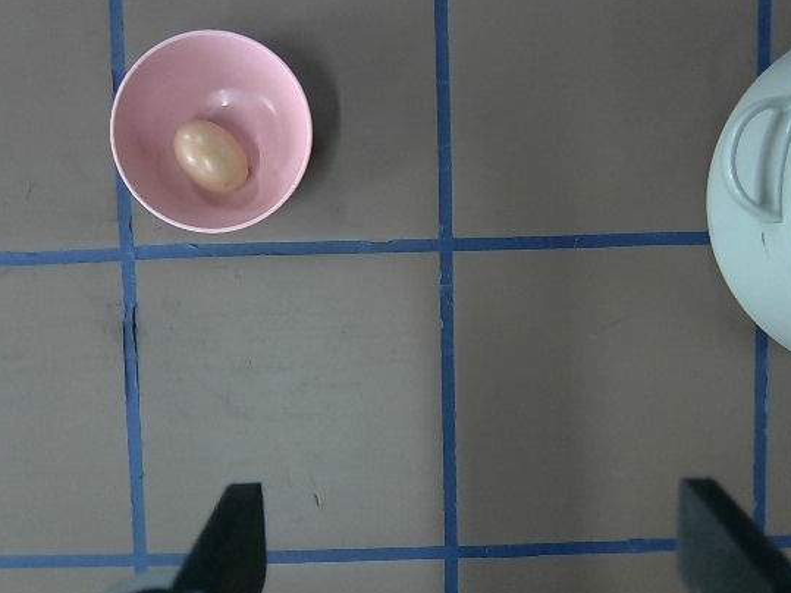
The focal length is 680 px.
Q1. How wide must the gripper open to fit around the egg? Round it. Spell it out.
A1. six centimetres

